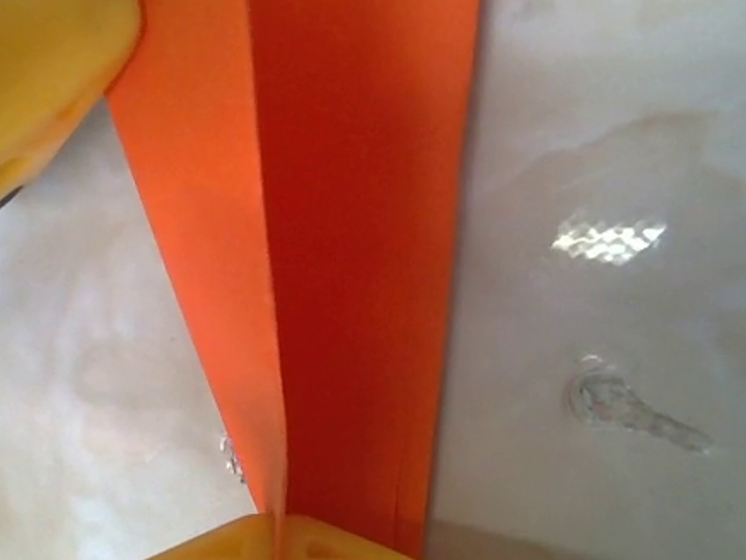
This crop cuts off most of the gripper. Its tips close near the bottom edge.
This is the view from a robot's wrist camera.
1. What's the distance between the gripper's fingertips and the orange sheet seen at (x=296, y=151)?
55 mm
